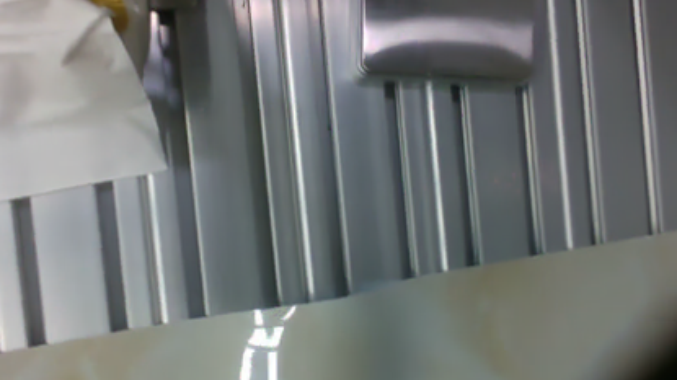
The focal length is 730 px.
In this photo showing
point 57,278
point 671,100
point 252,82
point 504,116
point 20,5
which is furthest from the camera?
point 671,100

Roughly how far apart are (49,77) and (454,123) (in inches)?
8.44

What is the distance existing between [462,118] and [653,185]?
0.415 ft

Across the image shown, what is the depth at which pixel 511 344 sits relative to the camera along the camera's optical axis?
1.379 feet

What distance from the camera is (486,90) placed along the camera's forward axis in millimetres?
423

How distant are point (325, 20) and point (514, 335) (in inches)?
8.10

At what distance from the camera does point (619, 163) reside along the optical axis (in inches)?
17.45

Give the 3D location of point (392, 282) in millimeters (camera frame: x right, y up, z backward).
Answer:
(30, -51, -405)

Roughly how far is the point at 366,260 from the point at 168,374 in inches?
4.73

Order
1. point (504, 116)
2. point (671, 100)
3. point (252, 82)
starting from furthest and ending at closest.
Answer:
point (671, 100) → point (504, 116) → point (252, 82)

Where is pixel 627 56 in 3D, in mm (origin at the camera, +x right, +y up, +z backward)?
(171, 79, -447)

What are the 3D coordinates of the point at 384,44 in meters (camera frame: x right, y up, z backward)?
(0.024, 0.076, -0.389)

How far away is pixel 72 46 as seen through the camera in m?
0.312

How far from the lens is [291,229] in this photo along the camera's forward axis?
39.2 centimetres

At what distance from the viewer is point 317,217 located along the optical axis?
396mm

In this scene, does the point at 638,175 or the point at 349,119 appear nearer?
the point at 349,119

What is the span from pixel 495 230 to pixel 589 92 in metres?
0.101

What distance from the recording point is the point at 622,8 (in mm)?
447

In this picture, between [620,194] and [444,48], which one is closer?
[444,48]

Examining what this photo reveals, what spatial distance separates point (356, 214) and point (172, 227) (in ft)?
0.324

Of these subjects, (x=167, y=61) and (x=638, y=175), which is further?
(x=638, y=175)

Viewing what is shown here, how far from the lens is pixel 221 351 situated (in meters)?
0.379

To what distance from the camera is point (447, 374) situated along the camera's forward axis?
16.15 inches
